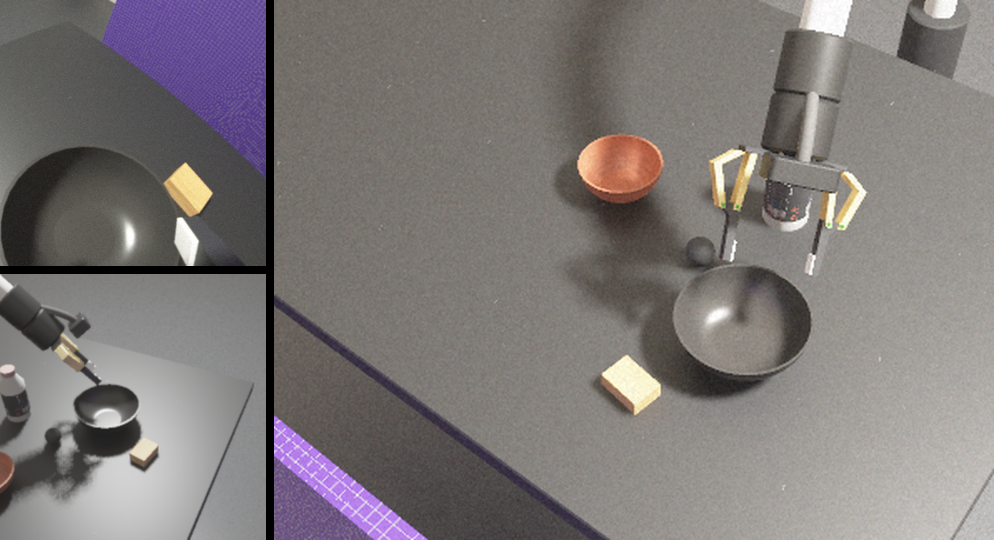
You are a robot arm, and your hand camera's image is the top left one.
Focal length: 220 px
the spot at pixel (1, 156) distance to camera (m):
0.197
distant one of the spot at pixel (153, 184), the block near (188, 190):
block near (188, 190)
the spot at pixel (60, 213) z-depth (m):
0.188
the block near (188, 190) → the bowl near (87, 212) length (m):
0.115
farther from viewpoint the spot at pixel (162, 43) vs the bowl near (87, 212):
spot at pixel (162, 43)
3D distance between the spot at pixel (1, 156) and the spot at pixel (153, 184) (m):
0.155
